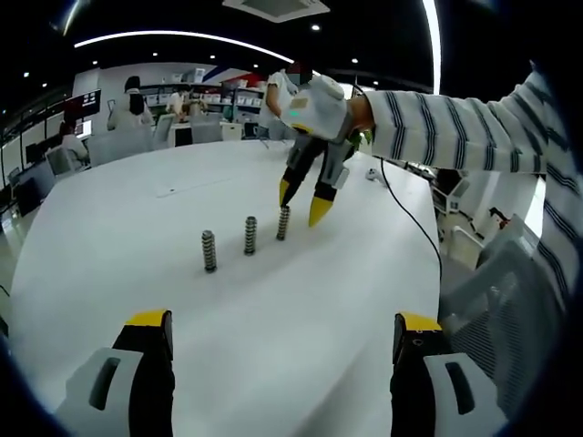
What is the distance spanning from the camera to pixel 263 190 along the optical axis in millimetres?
482

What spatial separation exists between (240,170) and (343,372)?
0.599 metres

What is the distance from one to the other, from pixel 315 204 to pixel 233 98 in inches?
178.53

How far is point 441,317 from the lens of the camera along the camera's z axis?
226 millimetres

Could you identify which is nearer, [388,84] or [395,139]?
[395,139]

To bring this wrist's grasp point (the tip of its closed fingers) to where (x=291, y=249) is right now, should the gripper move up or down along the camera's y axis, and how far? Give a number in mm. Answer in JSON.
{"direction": "up", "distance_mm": 23}

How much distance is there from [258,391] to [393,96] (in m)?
0.378

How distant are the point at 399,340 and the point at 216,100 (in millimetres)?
6318

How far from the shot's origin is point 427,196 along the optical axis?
0.860 m

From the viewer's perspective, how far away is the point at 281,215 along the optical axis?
29.7 cm

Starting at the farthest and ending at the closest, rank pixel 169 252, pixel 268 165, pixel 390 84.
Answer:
1. pixel 390 84
2. pixel 268 165
3. pixel 169 252

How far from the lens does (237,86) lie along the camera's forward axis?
11.208 ft

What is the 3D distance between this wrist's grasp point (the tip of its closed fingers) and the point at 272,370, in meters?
0.079

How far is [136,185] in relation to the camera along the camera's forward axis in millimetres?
413

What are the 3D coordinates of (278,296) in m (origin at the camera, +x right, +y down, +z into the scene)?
(-0.011, 0.082, 0.219)

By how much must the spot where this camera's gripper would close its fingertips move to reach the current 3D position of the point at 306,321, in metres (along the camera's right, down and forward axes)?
(0.018, 0.046, 0.078)

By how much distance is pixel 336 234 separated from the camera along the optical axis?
357 mm

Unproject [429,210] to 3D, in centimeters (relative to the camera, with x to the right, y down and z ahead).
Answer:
(57.8, -6.7, 62.8)

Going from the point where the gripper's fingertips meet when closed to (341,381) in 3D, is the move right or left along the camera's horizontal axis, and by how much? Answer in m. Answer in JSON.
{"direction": "right", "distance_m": 0.048}

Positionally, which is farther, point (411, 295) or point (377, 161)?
point (377, 161)

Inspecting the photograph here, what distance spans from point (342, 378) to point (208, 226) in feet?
0.978

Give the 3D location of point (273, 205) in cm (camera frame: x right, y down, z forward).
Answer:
(-3.0, -4.8, 41.8)

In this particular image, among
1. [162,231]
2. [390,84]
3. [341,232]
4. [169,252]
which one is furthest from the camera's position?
[390,84]

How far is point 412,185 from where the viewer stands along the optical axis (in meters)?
0.988

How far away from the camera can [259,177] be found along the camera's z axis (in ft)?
1.852

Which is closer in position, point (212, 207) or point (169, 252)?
point (169, 252)

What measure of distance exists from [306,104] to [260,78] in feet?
21.592
